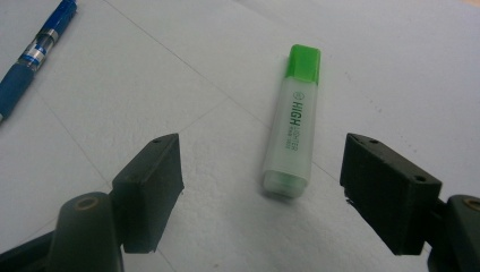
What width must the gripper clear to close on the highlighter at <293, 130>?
Just about 24 mm.
